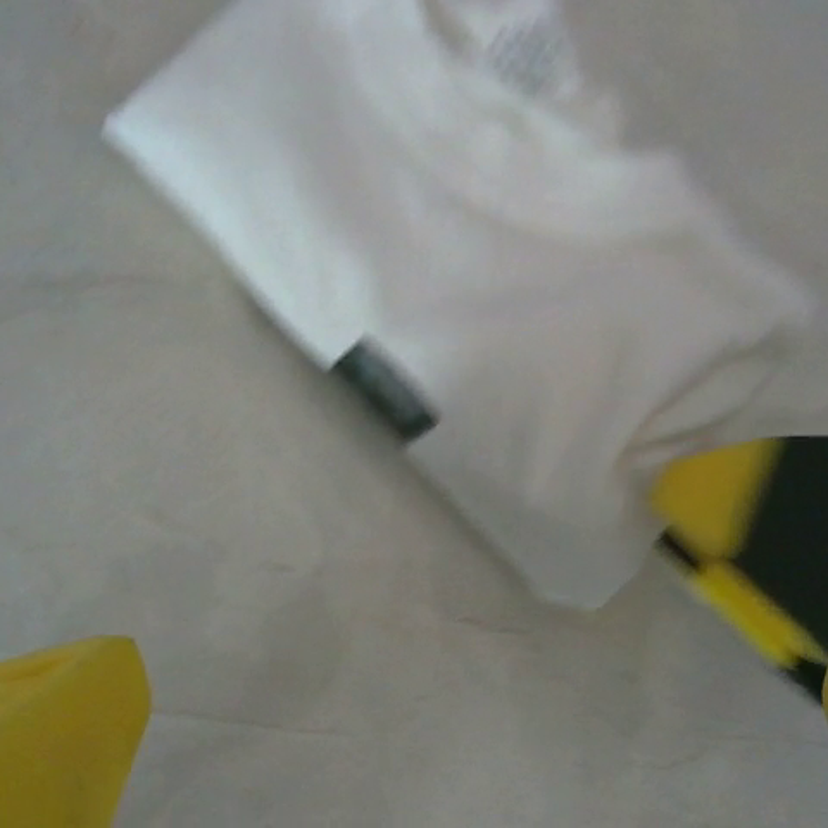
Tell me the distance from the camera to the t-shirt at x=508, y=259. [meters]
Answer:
About 0.24 m.
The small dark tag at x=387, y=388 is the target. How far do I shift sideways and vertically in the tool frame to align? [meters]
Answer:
Left 0.03 m / down 0.02 m.
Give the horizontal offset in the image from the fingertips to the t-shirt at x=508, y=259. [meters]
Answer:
Right 0.01 m.
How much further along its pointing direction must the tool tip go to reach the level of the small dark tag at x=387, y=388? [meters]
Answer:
About 0.15 m.
